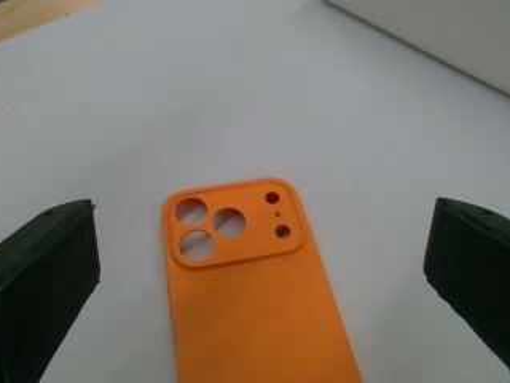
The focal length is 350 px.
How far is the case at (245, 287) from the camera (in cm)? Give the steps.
Actual size ≈ 7.5 cm
Opposite edges: (169, 297), (328, 278)
Size in pixels = √((328 − 169)² + (297 − 278)²) = 160 px
Depth = focal length × actual size ÷ size in pixels = 350 × 7.5 ÷ 160 = 16.4 cm
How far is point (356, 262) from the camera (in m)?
0.181
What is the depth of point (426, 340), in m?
0.161
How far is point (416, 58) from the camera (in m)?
0.270
